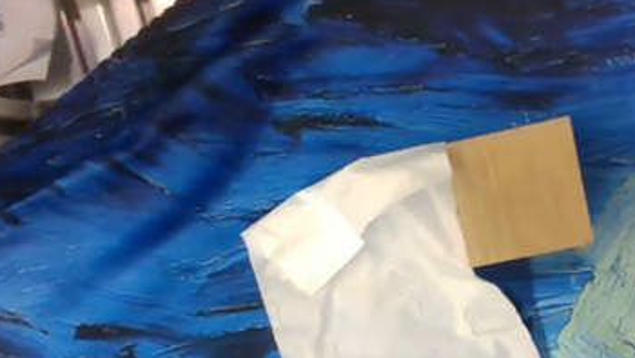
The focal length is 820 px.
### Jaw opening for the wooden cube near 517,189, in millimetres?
approx. 58 millimetres

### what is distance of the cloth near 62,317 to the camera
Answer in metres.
approx. 0.463 metres

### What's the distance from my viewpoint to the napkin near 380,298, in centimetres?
approx. 43.6 centimetres

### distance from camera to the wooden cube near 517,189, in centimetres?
approx. 38.1 centimetres

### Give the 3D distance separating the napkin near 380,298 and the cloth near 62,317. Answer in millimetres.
approx. 181 millimetres

